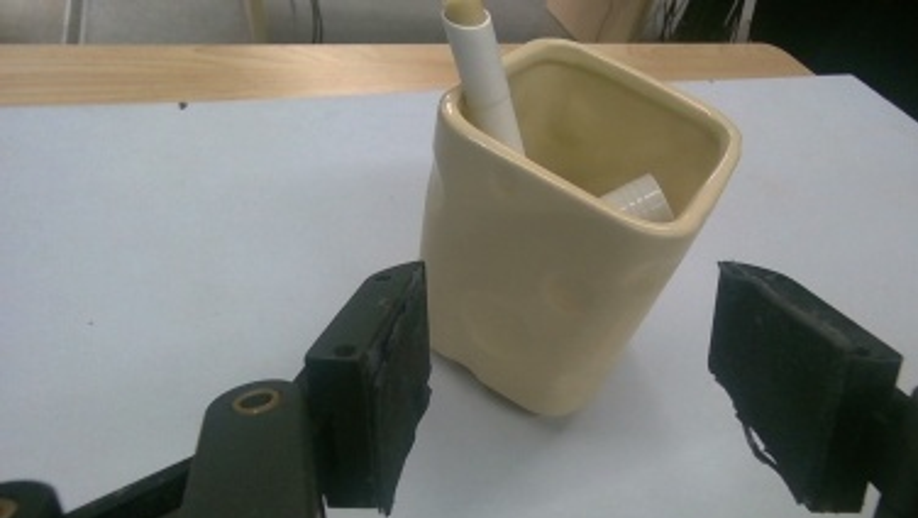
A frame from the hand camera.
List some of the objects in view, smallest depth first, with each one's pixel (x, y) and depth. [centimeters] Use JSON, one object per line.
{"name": "white tube", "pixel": [487, 96], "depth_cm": 14.8}
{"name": "beige ceramic cup", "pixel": [538, 287], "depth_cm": 16.0}
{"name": "white tube", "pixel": [643, 196], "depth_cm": 19.2}

